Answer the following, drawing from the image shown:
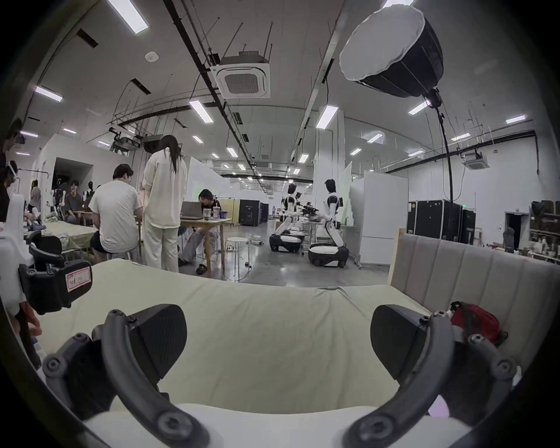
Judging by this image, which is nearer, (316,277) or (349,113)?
(316,277)

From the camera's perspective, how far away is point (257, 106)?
506.2cm

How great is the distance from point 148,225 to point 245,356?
1.34 meters

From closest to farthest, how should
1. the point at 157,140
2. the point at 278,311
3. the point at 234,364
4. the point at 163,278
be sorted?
the point at 234,364, the point at 278,311, the point at 163,278, the point at 157,140

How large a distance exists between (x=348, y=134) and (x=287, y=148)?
10.194 feet

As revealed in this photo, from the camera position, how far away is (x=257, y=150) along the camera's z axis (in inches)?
304.83

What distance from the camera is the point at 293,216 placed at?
138.63 inches

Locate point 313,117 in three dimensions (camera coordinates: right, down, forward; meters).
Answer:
(1.283, -4.137, 5.527)

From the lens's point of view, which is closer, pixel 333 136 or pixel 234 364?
pixel 234 364

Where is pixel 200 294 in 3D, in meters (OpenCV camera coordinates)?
(-0.375, 0.333, 0.681)

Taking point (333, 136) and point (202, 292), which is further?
point (333, 136)

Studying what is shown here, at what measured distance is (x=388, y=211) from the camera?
262.2 centimetres

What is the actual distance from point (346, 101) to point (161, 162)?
578.2cm

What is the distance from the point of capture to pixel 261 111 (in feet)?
17.68

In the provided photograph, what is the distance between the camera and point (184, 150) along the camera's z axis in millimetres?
6462

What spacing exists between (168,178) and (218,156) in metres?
7.06

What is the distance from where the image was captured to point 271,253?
3489 mm

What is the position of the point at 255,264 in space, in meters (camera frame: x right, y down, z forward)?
(-0.412, 0.657, 2.660)

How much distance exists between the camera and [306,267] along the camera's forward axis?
8.867 feet

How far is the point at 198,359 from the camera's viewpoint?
0.32 metres

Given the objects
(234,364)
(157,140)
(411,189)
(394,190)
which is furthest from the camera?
(411,189)

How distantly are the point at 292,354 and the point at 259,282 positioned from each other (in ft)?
5.34

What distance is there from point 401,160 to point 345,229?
5.82m
